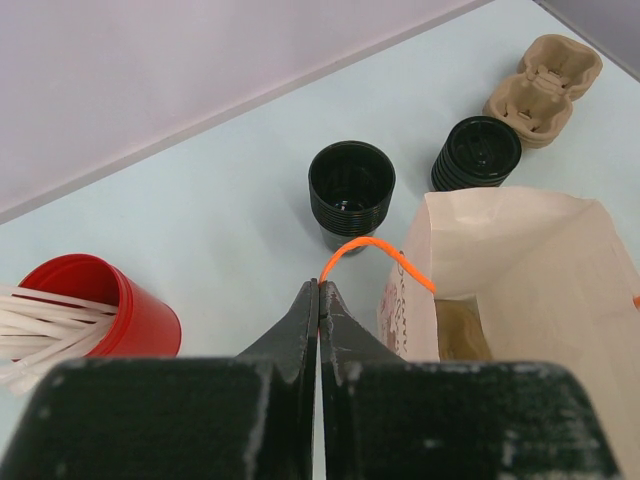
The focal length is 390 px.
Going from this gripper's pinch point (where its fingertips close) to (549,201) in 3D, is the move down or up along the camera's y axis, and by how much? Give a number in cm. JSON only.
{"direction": "up", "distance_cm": 4.6}

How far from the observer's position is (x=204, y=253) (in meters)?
0.524

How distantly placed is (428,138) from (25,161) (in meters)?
0.574

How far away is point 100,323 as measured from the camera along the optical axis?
391 mm

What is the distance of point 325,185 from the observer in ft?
1.451

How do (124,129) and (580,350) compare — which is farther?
(124,129)

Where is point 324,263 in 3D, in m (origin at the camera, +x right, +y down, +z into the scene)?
(0.001, 0.027, 0.515)

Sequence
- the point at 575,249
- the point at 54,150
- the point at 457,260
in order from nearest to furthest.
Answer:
the point at 575,249 < the point at 457,260 < the point at 54,150

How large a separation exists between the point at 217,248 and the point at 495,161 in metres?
0.378

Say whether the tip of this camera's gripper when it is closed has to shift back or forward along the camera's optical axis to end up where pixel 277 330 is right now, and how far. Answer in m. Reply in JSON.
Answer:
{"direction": "back", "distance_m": 0.054}

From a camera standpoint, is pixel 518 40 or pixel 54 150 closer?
pixel 54 150

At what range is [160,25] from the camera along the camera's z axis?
48.0cm

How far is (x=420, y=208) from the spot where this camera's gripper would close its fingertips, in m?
0.133

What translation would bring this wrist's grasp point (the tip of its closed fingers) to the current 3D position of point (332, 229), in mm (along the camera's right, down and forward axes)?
(12, -33, 277)

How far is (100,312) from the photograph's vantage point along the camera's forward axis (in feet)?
1.361

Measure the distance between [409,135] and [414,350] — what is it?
43.5 centimetres

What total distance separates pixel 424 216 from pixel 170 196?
0.427 metres

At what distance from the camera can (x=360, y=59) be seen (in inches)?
26.80

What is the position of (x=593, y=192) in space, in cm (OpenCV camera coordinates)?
(38.5, -7.2, 55.2)

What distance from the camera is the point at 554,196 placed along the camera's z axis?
26.1 centimetres

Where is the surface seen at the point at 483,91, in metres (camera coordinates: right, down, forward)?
(0.262, -0.248, 0.635)

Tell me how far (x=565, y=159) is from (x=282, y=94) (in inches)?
17.76

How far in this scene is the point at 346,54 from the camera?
2.243 feet

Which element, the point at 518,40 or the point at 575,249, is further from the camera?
the point at 518,40

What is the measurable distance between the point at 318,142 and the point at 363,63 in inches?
7.27

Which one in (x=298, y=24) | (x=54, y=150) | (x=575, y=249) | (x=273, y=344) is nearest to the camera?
(x=273, y=344)

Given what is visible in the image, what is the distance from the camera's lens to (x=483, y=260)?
33.6 centimetres
